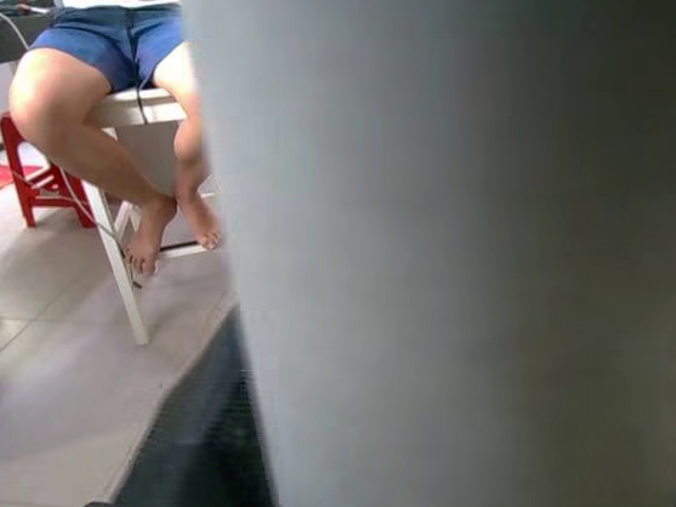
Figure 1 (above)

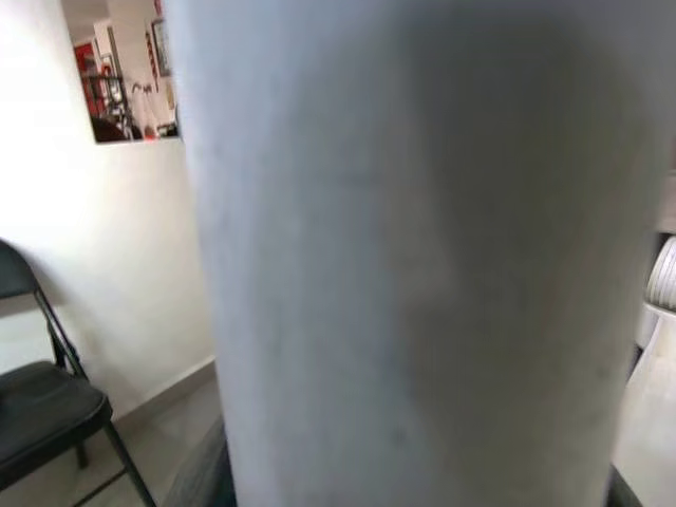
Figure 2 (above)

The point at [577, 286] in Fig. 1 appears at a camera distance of 49 mm.
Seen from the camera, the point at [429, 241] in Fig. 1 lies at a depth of 49 mm.
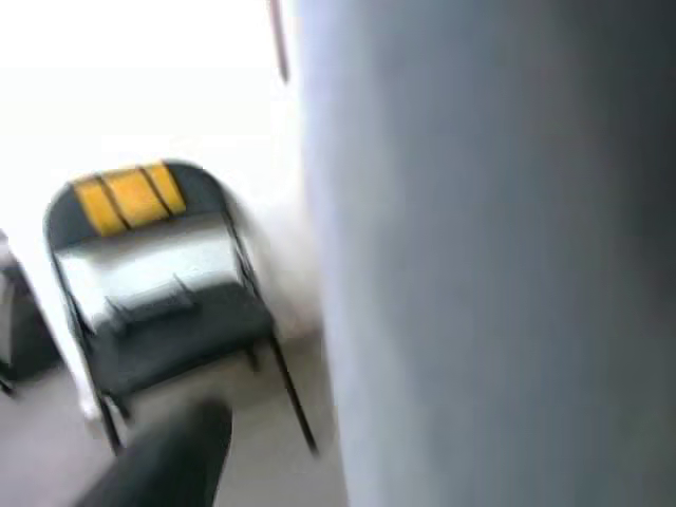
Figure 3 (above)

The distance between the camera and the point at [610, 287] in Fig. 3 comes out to 57 mm.
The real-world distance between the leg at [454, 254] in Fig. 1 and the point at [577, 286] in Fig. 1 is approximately 13 mm.
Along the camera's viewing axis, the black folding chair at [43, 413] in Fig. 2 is 791 mm out.
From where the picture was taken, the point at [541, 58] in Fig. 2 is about 36 mm away.
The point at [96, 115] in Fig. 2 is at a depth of 1005 mm.
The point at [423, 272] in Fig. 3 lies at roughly 72 mm from the camera.
